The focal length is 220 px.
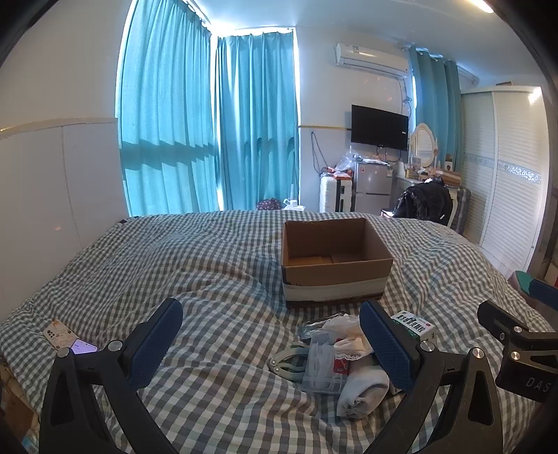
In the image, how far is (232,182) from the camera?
2469 millimetres

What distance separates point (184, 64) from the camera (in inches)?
46.00

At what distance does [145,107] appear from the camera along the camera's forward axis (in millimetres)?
929

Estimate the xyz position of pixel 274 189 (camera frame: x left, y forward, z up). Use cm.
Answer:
(-4.3, 255.3, 60.6)

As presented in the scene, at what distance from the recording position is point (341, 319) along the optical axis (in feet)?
0.881

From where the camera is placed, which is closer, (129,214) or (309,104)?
(129,214)

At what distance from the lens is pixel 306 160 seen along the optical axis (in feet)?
7.386

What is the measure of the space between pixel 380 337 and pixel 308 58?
2.681m

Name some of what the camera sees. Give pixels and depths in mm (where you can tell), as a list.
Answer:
- clear plastic case (321, 363)
- rolled white sock (363, 388): 180 mm

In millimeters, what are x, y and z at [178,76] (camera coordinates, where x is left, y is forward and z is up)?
(693, 1158, 1228)

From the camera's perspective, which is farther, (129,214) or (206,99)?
(206,99)

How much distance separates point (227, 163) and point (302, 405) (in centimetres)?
248.5

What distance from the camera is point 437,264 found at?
0.455m

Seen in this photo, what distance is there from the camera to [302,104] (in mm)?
1996

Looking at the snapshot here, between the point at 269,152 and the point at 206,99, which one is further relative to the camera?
the point at 269,152

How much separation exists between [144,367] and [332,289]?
0.375 meters

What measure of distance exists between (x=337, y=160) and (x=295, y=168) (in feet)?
1.605

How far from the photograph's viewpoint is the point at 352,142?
2049 millimetres
